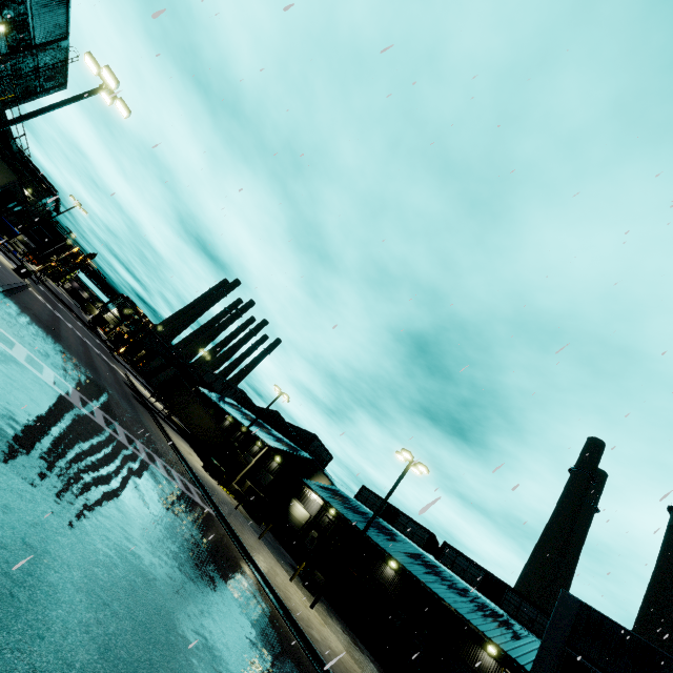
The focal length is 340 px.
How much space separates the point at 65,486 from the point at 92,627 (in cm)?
402

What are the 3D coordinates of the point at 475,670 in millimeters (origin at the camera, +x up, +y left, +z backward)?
(-23952, -9996, -24141)

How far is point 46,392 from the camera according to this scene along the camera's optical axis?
12.5 meters

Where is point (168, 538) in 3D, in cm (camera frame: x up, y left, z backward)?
(-633, 525, -1052)

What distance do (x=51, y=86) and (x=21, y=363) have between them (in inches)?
1312

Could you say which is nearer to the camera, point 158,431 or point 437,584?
point 437,584

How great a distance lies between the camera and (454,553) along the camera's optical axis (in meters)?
33.1

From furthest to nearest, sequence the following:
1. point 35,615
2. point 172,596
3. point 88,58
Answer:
point 88,58
point 172,596
point 35,615

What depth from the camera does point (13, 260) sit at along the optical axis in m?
47.9

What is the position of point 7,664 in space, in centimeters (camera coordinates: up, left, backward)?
(-360, 361, -370)

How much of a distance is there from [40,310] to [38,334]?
1311cm

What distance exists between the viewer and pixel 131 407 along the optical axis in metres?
27.2

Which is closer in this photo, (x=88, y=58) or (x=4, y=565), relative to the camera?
(x=4, y=565)

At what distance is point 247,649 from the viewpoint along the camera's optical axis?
8.73 m

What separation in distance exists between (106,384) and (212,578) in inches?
836

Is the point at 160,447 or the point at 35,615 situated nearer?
the point at 35,615

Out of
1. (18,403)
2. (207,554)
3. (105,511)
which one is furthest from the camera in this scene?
(207,554)

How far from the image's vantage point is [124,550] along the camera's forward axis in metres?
7.74

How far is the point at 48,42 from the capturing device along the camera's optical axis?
24984 mm

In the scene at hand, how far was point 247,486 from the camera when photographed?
32.4 m

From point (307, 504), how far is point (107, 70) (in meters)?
39.6

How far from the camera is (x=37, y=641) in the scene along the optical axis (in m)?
4.19

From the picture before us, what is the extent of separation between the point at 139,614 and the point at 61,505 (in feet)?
9.28
